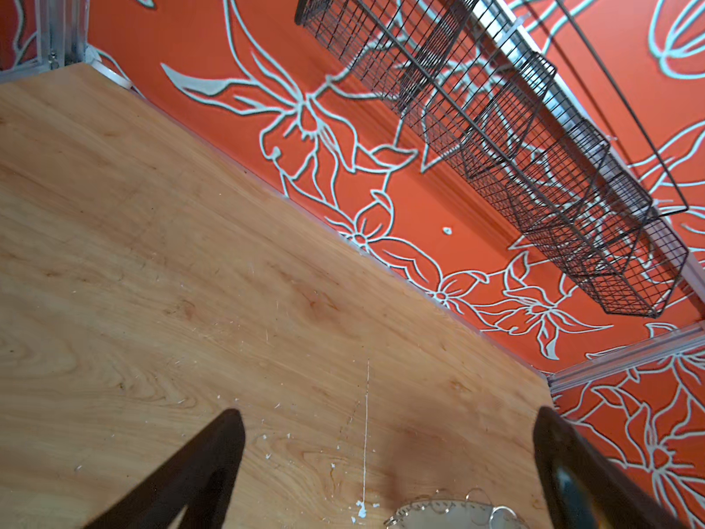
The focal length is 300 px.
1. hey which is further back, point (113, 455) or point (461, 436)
point (461, 436)
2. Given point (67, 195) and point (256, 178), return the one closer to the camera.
point (67, 195)
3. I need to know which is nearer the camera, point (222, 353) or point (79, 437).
point (79, 437)
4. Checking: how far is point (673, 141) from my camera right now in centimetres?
about 36.9 centimeters
